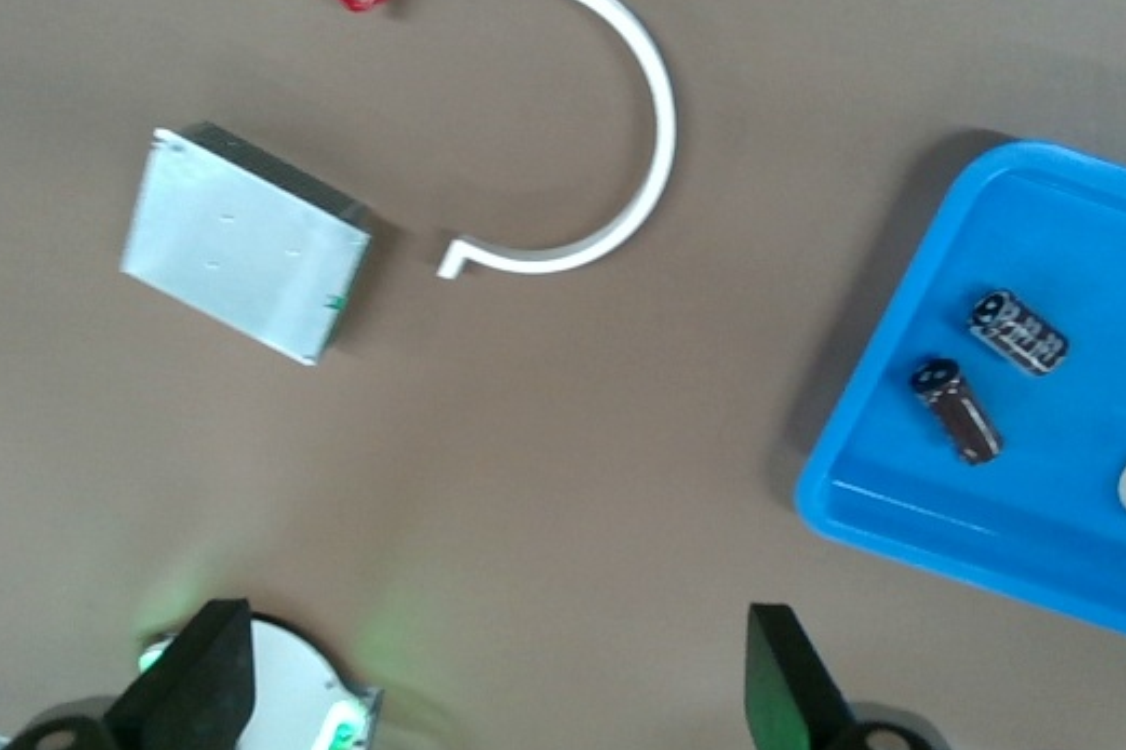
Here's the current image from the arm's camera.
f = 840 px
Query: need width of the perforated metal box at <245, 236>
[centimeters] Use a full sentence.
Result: In reality, the perforated metal box at <245, 236> is 13.2 centimeters wide.
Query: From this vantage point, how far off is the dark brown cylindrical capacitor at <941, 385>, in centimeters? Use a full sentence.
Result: In this image, the depth of the dark brown cylindrical capacitor at <941, 385> is roughly 47.8 centimeters.
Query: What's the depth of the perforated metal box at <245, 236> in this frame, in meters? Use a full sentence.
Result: The distance from the camera to the perforated metal box at <245, 236> is 0.485 meters.
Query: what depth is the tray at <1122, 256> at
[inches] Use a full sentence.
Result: The depth of the tray at <1122, 256> is 18.1 inches.
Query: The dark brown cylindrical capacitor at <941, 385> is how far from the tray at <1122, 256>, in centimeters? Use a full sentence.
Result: The straight-line distance between the tray at <1122, 256> and the dark brown cylindrical capacitor at <941, 385> is 12.0 centimeters.
